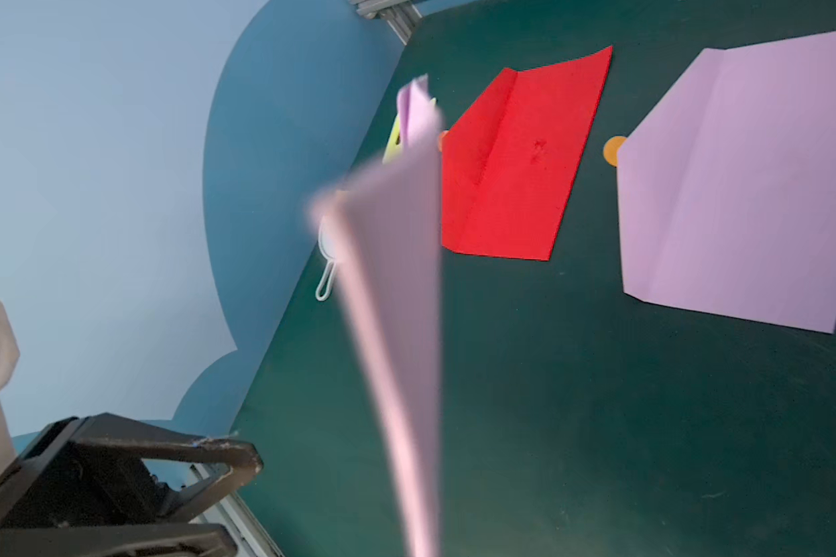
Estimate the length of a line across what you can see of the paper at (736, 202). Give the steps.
Real size: about 21.7 cm
Endpoints: (708, 311), (779, 41)
Size in the image = sqrt((779 - 708)^2 + (311 - 41)^2) = 279 px
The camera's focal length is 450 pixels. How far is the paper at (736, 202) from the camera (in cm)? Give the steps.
Distance from the camera = focal length * real size / size in the image = 450 * 21.7 / 279 = 35.0 cm
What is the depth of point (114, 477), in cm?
20.0
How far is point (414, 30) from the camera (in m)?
0.717
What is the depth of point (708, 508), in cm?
29.3
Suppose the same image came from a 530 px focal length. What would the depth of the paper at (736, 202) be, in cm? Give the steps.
Distance from the camera = focal length * real size / size in the image = 530 * 21.7 / 279 = 41.2 cm
